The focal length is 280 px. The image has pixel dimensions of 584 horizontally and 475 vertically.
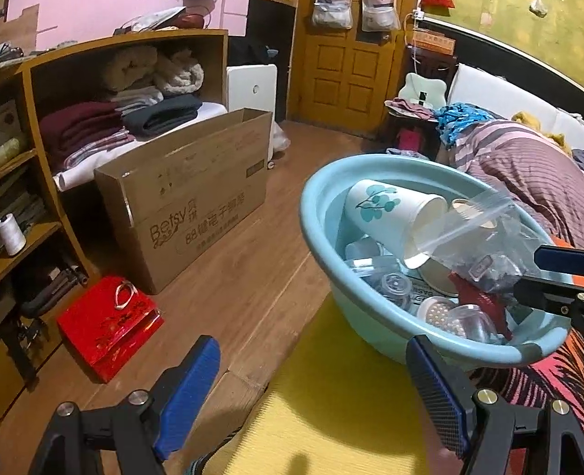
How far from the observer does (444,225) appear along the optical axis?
213 millimetres

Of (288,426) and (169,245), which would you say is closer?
(288,426)

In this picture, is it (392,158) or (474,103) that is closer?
(392,158)

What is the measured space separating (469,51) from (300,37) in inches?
59.27

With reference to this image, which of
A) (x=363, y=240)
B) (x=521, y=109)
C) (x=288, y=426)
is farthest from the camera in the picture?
(x=521, y=109)

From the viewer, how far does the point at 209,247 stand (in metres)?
1.120

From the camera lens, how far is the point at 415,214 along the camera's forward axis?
217 millimetres

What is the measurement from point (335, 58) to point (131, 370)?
264.5 cm

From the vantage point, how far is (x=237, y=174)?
1.102 m

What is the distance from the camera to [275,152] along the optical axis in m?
1.814

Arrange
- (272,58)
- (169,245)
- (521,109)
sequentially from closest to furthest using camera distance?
(169,245)
(272,58)
(521,109)

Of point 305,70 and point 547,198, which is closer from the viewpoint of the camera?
point 547,198

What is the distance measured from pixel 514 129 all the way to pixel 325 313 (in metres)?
1.125

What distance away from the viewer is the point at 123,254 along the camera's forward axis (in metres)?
0.915

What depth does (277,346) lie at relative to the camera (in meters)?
0.801

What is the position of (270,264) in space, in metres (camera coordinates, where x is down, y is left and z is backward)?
(0.104, 0.084, -1.073)

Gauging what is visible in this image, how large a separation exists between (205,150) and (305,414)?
86.0 cm

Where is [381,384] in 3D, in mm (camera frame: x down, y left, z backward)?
(117, -71, -195)

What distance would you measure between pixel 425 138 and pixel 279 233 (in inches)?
55.93

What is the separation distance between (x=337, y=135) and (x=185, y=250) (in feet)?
6.290

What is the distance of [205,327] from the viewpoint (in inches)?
32.72

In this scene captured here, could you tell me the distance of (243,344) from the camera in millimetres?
799

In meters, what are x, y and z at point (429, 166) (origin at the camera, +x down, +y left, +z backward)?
(-0.091, -0.168, -0.311)
